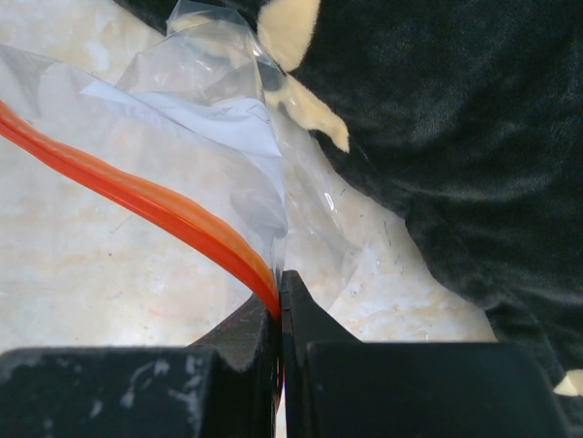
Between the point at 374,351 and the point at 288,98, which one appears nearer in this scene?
the point at 374,351

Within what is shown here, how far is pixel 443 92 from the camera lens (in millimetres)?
223

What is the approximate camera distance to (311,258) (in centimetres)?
33.1

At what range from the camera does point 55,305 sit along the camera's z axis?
28.4 centimetres

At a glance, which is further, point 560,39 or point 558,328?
point 558,328

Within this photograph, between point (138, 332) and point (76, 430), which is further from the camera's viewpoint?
point (138, 332)

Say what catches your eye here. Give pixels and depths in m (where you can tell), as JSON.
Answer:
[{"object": "black pillow", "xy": [447, 117], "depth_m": 0.232}, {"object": "zipper", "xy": [167, 209]}, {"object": "zip-top bag", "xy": [226, 108]}]

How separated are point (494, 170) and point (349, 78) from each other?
0.346 feet

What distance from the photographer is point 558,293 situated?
9.81 inches

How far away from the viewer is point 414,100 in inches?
9.16

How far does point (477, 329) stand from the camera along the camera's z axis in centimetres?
36.2

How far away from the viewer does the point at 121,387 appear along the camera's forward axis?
3.1 centimetres

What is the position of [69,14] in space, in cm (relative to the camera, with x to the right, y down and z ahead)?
(-17.7, -16.3, 30.3)

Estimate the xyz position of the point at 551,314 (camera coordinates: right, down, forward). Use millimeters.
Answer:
(188, 69, 270)

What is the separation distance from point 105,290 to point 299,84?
0.21 meters

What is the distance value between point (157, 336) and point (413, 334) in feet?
0.74

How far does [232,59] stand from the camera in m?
0.20

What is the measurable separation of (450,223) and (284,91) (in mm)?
159
